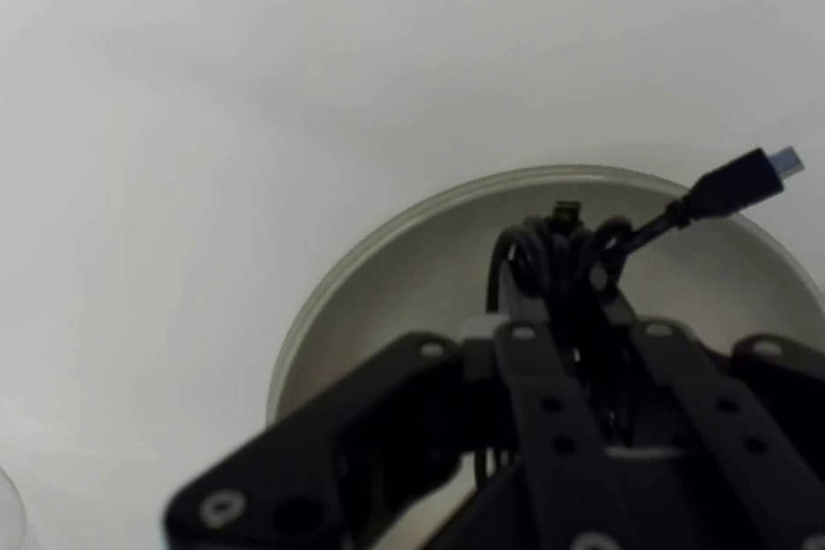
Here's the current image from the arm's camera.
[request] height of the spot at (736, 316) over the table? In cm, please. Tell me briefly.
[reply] It's 2.4cm up.
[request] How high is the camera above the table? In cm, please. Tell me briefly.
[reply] The camera is at 26.0cm.
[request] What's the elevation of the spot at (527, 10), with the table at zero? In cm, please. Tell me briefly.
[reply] It's 0.0cm up.
